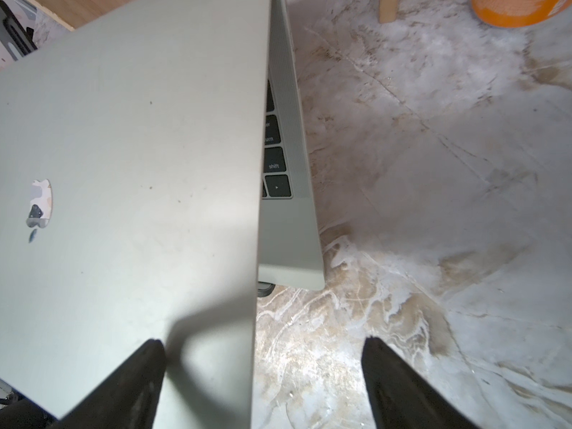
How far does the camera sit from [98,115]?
0.118m

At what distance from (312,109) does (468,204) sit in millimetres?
158

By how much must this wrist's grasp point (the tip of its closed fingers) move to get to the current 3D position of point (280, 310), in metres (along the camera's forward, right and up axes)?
(0.147, 0.001, -0.040)

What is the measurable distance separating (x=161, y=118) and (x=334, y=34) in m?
0.229

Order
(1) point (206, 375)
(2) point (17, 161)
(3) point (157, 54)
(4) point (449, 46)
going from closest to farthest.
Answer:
1. (1) point (206, 375)
2. (3) point (157, 54)
3. (2) point (17, 161)
4. (4) point (449, 46)

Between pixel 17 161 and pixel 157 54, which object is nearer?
pixel 157 54

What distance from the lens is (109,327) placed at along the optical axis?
0.334ft

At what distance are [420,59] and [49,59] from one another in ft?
0.950

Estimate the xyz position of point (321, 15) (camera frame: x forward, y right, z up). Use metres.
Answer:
(0.259, 0.036, 0.197)

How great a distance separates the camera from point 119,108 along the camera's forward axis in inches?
4.39

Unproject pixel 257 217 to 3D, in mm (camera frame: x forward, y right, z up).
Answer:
(80, -10, -1)

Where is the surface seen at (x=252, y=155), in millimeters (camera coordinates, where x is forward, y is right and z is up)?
(82, -12, 19)

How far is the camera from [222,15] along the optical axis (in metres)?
0.091

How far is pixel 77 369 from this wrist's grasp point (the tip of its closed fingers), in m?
0.096

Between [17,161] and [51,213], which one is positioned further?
[17,161]

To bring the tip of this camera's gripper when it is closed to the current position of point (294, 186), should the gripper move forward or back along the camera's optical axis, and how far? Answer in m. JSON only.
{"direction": "forward", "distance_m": 0.076}

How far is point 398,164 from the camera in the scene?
0.222m

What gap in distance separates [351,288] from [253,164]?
0.176 m

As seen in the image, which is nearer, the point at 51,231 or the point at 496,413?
the point at 51,231

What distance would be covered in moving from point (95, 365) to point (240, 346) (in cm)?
8.0

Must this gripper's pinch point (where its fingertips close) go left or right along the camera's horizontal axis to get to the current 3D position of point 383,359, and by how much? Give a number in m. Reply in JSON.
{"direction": "right", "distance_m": 0.040}

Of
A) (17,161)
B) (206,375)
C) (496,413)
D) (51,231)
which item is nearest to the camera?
(206,375)

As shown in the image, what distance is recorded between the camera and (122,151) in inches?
4.24

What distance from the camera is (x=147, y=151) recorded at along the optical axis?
101mm

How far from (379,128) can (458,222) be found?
0.097m

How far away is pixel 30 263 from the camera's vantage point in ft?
0.437

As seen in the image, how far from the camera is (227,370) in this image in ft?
0.261
